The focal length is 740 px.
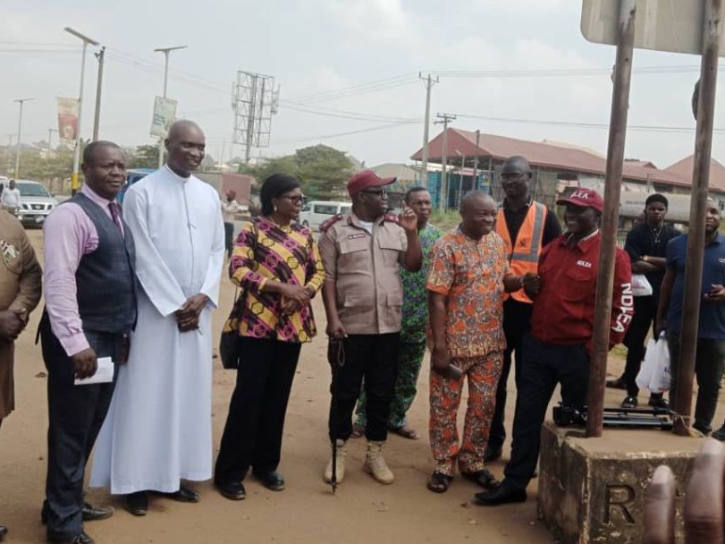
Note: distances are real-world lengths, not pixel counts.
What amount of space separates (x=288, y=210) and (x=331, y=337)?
0.81 metres

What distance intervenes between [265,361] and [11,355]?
1351mm

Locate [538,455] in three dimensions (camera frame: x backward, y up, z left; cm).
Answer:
(-444, -110, -105)

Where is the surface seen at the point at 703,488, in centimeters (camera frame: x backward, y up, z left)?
(-117, -34, -54)

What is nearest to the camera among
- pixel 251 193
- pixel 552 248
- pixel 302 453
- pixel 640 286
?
pixel 552 248

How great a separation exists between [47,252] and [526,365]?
2.63 m

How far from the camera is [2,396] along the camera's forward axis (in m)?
3.43

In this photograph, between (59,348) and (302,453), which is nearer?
(59,348)

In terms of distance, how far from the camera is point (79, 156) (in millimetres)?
32943

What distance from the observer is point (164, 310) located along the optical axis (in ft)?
12.9

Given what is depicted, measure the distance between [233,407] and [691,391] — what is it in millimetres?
2555

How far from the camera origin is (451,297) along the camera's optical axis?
14.7ft

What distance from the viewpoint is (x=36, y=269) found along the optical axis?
12.0 feet

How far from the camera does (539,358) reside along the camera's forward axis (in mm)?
4250

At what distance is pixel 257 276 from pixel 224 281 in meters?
11.1

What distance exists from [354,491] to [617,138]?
2.52 m

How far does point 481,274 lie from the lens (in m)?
4.44

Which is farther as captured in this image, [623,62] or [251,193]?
[251,193]

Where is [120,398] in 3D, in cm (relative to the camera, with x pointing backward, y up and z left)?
(-401, -68, 130)

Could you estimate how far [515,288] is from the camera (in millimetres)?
4547

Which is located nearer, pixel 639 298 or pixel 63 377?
pixel 63 377

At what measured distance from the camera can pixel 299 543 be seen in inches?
146

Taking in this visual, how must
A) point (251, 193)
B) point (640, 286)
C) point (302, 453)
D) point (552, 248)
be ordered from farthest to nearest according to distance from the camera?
point (251, 193) → point (640, 286) → point (302, 453) → point (552, 248)
